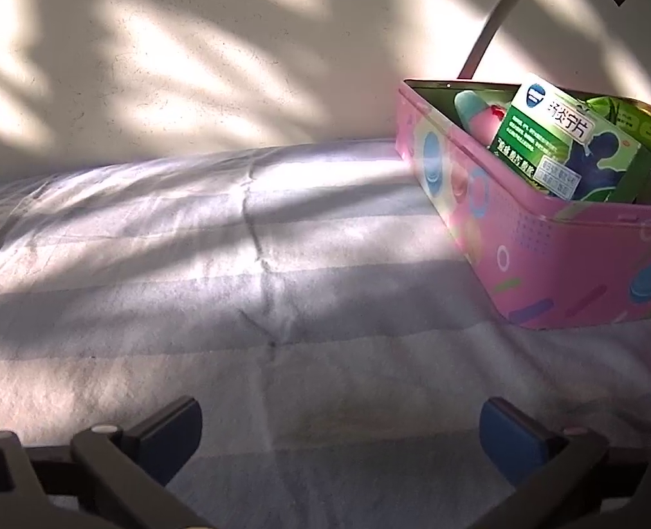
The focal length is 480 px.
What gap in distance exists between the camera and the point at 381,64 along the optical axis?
0.46 m

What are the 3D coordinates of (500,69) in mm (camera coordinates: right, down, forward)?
(190, -216, 473)

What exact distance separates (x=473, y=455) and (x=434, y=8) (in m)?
0.43

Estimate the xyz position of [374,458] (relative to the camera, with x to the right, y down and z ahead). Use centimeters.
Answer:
(1.8, 7.2, 16.9)

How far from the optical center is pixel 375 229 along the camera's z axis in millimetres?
316

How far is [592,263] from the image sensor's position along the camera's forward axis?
8.04 inches

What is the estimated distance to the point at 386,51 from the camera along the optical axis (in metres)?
0.45

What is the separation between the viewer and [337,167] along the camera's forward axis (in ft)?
1.38

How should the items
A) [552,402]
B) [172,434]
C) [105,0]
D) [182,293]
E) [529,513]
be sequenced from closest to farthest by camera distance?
[529,513], [172,434], [552,402], [182,293], [105,0]

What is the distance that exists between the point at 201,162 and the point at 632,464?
43.6 cm

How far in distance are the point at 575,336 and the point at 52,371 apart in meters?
0.26

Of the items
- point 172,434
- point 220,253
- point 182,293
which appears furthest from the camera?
point 220,253

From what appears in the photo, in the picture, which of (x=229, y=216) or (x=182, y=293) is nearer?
(x=182, y=293)

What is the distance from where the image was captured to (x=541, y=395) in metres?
0.19

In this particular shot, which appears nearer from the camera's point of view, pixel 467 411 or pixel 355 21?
pixel 467 411

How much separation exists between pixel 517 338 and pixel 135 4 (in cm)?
43.1

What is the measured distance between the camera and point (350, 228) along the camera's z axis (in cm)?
31.7

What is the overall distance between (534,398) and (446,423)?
43 millimetres

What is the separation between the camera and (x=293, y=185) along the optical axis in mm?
384

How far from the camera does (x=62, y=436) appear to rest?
17.5cm

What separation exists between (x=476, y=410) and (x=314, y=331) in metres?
0.09

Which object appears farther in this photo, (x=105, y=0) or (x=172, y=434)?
(x=105, y=0)

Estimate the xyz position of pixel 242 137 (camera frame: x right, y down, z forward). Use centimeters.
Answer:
(-8.6, -13.2, 48.2)
